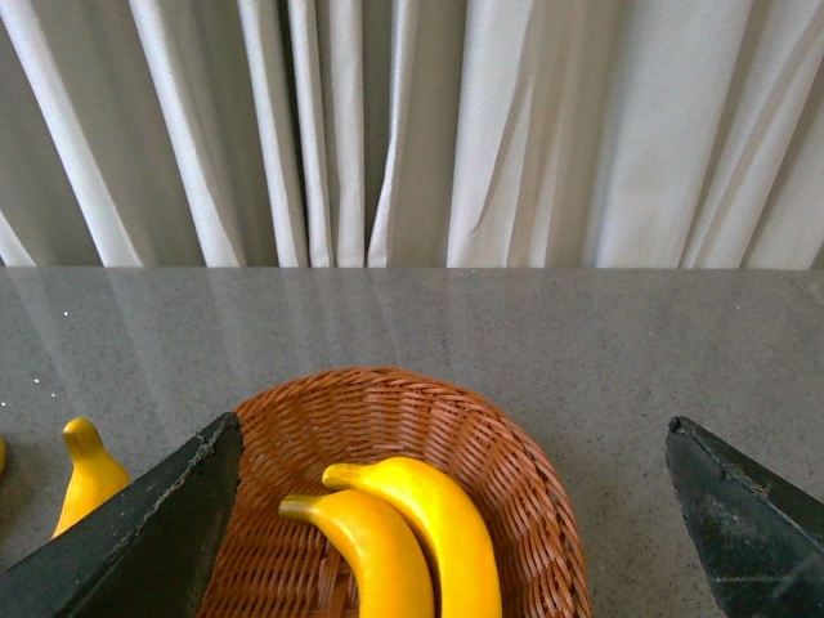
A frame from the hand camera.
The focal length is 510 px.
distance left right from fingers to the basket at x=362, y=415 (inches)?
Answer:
1.8in left
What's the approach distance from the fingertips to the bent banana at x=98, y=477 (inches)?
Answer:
around 5.3in
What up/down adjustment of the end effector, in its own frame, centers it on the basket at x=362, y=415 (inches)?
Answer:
7.2in down
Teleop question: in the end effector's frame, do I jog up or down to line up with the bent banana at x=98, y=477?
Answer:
down
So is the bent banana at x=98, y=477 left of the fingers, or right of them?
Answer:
left
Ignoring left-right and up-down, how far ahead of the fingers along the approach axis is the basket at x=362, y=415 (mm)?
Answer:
around 213mm
